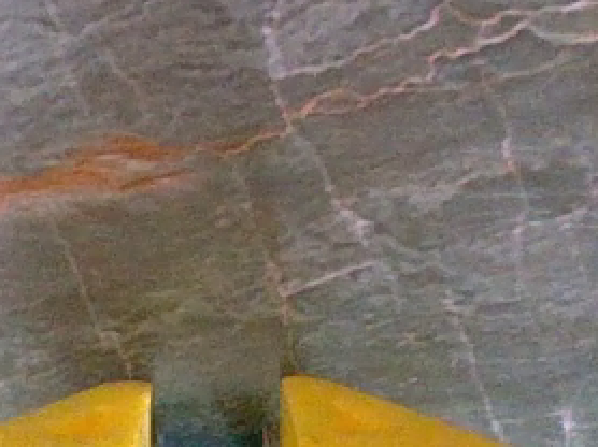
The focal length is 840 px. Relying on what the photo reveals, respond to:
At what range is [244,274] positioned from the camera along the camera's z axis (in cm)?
8.5

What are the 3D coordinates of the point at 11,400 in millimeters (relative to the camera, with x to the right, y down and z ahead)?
(-32, 19, 94)

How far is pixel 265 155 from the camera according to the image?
0.077 meters

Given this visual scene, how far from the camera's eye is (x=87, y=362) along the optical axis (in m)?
0.091

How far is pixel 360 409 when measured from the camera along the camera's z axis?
85mm

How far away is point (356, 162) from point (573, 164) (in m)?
0.020

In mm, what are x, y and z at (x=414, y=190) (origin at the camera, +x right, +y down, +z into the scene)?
(11, -3, 80)

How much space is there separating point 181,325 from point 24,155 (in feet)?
0.081

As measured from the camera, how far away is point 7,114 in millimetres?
73

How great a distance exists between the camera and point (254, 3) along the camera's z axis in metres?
0.069

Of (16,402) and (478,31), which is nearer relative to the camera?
(478,31)

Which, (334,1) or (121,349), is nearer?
(334,1)

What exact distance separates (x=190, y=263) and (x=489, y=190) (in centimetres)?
2.9

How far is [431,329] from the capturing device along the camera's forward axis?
9.0cm

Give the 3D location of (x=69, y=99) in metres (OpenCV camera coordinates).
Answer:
(-0.020, -0.011, 0.073)

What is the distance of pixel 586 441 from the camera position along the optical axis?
10.1cm

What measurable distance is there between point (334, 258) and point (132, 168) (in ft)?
0.072

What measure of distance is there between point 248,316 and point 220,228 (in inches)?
0.44

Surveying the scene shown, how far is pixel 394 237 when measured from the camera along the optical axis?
8.3cm
